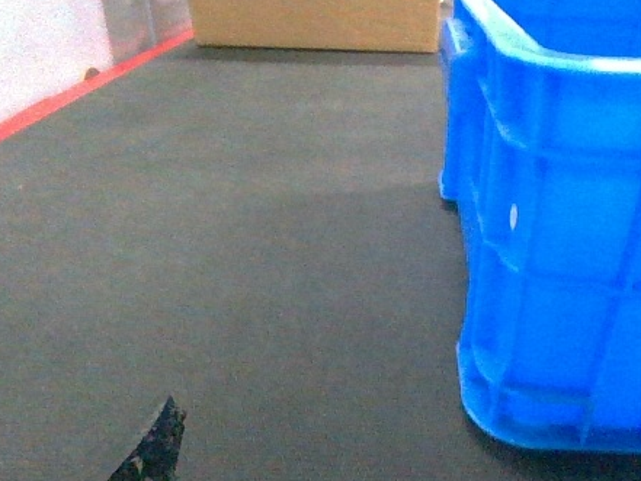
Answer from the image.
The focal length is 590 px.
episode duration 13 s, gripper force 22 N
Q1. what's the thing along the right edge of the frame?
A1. It's a blue plastic crate or bin.

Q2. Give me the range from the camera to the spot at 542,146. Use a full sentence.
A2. In this image, the depth of the spot at 542,146 is roughly 188 millimeters.

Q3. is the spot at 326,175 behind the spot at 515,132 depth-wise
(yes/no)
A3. yes

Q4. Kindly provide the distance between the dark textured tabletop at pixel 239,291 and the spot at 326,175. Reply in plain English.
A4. Straight-line distance, the dark textured tabletop at pixel 239,291 to the spot at 326,175: 212 millimeters.

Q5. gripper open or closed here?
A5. Can't tell from this view

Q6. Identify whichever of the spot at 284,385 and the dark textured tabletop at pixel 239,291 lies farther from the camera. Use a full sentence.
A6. Of the spot at 284,385 and the dark textured tabletop at pixel 239,291, the camera is farther from the dark textured tabletop at pixel 239,291.

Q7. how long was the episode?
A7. The episode lasted 13 s.

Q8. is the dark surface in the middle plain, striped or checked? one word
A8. Plain

